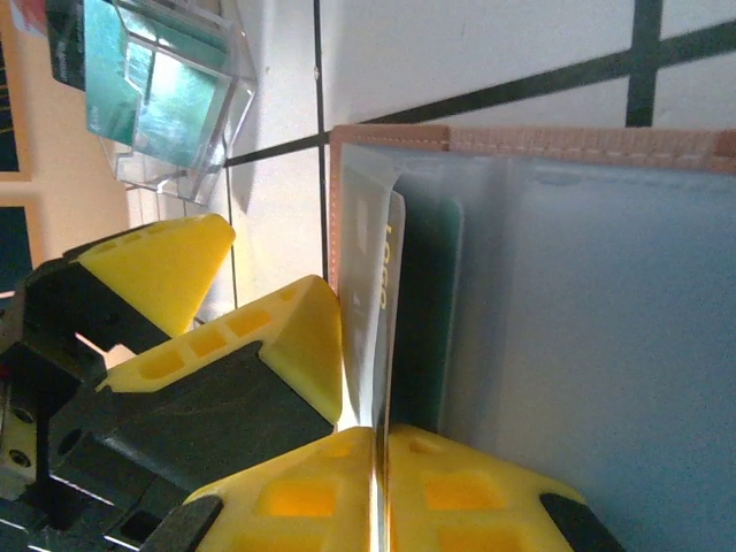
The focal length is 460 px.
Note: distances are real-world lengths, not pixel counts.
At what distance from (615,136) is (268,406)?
90 millimetres

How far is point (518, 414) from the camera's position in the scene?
3.16 inches

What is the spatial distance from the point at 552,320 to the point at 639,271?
0.051 ft

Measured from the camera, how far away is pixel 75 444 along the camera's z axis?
0.095 m

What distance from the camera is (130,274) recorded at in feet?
0.642

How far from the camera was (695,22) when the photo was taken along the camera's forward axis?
0.061 meters

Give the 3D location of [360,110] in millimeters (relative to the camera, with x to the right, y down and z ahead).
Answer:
(-2, -48, 128)

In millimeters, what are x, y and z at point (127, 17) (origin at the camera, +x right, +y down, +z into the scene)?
(-92, -101, 172)

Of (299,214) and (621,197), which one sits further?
(299,214)

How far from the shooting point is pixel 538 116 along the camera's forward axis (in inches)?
3.22

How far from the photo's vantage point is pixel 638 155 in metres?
0.066

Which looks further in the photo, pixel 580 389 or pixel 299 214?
pixel 299 214

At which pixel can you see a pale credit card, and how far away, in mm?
(393, 267), 87 mm

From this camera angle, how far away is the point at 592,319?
0.223 ft

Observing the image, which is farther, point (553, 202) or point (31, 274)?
point (31, 274)

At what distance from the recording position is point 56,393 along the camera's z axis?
0.480ft

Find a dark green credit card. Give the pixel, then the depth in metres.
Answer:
[443,288], 0.089 metres

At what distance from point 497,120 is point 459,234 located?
0.025 metres

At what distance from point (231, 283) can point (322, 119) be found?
0.126m
